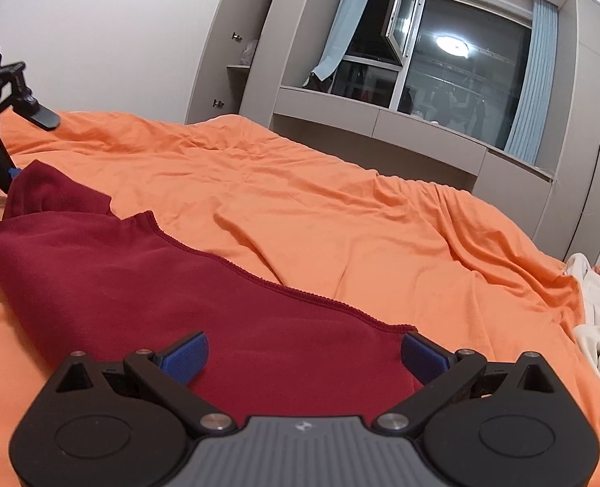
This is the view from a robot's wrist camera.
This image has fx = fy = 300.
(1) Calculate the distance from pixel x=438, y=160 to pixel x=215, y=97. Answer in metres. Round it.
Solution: Roughly 1.68 m.
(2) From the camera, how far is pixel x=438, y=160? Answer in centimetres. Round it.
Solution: Roughly 159 cm.
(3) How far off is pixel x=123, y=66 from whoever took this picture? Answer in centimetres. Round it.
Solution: Roughly 134 cm.
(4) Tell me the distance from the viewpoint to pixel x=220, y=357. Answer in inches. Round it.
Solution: Roughly 8 in.
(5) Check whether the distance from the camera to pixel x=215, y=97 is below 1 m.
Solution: No.
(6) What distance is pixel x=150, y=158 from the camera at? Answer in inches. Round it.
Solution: Roughly 31 in.
